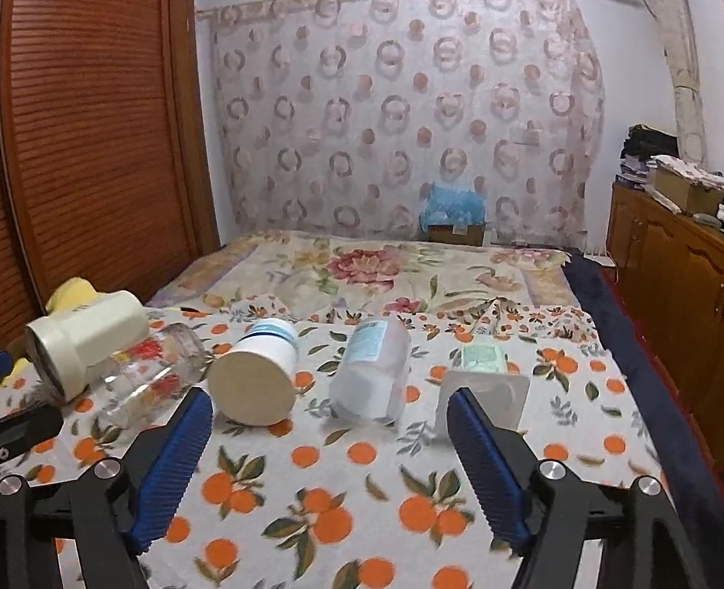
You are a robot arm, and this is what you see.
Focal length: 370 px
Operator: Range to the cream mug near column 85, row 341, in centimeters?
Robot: 29 cm
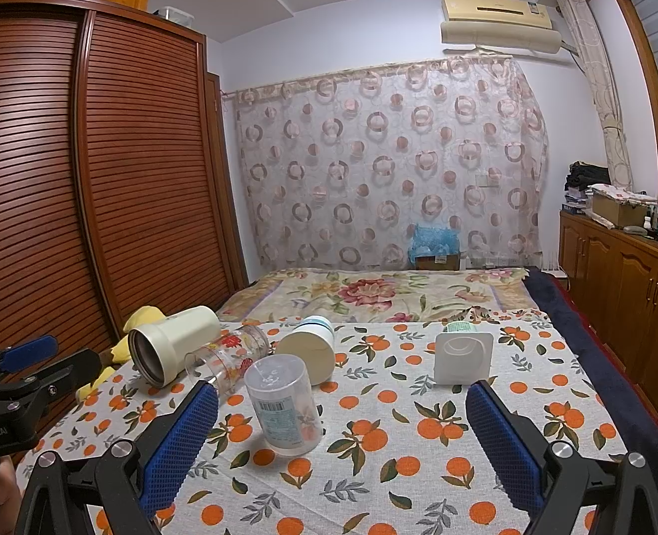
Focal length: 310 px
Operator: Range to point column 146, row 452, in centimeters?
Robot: 6 cm
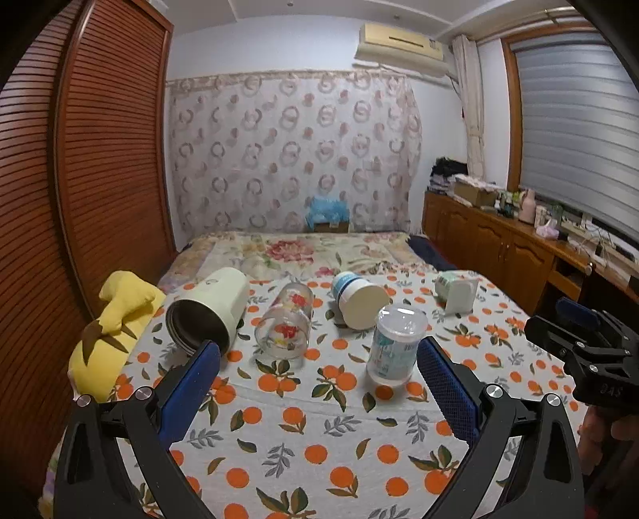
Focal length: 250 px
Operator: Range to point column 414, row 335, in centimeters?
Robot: 22 cm
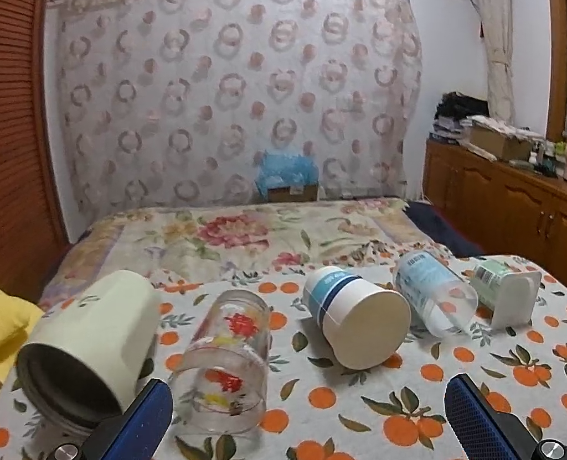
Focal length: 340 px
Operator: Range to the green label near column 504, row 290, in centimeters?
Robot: 28 cm
